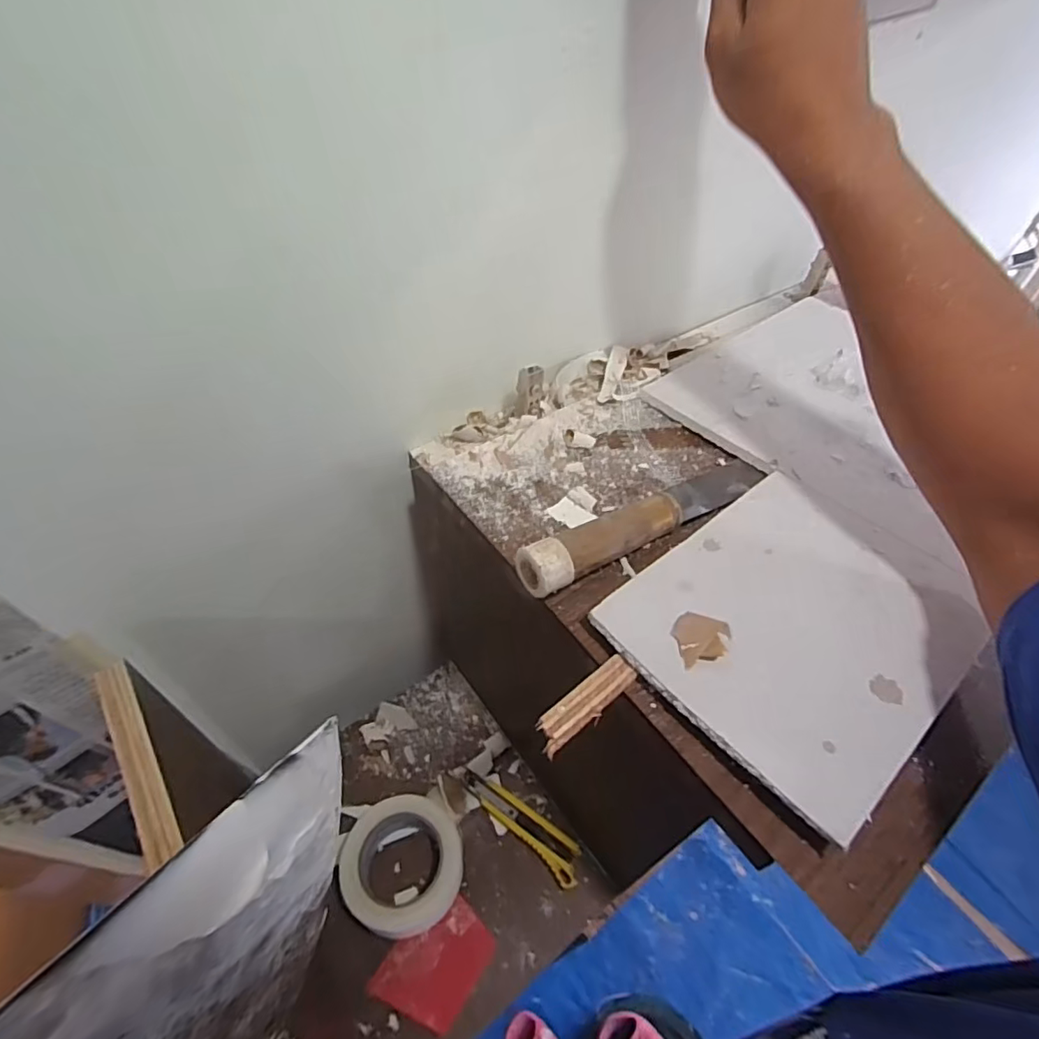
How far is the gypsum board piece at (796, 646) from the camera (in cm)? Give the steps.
Edges: (611, 593), (870, 819)
Physical size across the view: about 22.0 cm
Size in the image = sqrt((870 - 611)^2 + (819 - 593)^2) = 344 px
Focal length: about 560 px
Depth = focal length * physical size / size in the image = 560 * 22.0 / 344 = 35.8 cm
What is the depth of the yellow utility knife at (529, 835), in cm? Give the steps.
Edges: (467, 773), (578, 881)
Physical size across the view: about 17.0 cm
Size in the image = sqrt((578 - 467)^2 + (881 - 773)^2) = 155 px
Depth = focal length * physical size / size in the image = 560 * 17.0 / 155 = 61.4 cm
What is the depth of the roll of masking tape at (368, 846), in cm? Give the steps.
Edges: (400, 794), (400, 940)
Physical size across the view: about 14.6 cm
Size in the image = 940 - 794 = 146 px
Depth = focal length * physical size / size in the image = 560 * 14.6 / 146 = 56.0 cm
